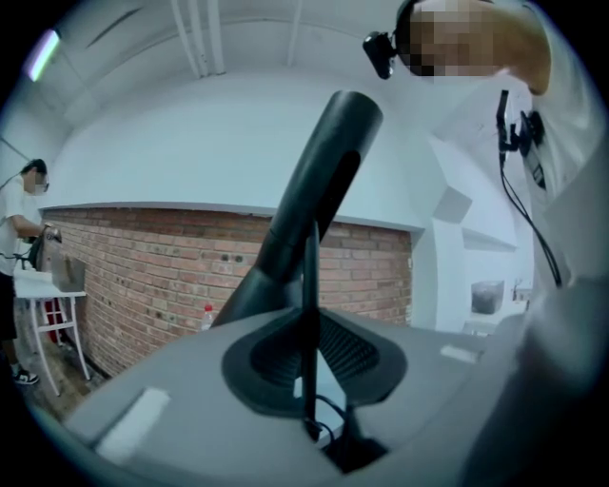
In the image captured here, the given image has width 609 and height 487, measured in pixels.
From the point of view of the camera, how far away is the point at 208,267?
2.066 ft

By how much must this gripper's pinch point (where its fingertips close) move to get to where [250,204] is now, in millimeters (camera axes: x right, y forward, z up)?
(-251, 478, 209)

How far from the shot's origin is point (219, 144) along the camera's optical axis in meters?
0.61

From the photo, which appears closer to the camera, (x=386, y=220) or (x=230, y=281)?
(x=230, y=281)

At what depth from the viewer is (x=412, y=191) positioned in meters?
0.81

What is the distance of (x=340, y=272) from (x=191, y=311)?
0.81 m

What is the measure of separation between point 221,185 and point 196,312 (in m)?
0.63

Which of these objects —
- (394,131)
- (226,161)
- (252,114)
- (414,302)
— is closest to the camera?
(226,161)

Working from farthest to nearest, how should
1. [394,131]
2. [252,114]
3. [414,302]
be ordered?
[394,131] > [414,302] > [252,114]

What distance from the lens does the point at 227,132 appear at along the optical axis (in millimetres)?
634

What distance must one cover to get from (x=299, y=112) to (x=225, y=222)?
0.83m

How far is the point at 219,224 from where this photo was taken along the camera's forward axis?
67.8 cm

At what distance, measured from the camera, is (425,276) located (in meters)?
0.75

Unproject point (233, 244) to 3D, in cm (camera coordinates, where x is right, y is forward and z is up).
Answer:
(-36.8, 67.5, -2.1)

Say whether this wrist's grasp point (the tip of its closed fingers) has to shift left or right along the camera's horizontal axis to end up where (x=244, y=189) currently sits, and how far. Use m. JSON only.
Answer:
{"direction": "left", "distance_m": 0.289}

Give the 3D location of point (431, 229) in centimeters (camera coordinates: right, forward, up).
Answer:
(78.3, 73.7, 7.0)

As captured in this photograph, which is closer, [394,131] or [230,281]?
[230,281]

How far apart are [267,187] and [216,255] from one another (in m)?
0.42

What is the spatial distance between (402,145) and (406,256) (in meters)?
0.89

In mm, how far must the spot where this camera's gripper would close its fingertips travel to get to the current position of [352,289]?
726

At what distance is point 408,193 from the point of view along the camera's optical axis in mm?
801

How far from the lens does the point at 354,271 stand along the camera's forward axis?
0.78 m

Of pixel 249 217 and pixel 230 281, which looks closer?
pixel 230 281

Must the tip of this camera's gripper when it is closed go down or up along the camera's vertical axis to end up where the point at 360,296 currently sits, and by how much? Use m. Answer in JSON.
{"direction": "down", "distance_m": 0.263}

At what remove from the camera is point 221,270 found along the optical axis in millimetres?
641

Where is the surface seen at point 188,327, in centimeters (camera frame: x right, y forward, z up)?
(-60.4, 54.5, -44.6)

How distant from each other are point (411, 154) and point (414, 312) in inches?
44.87
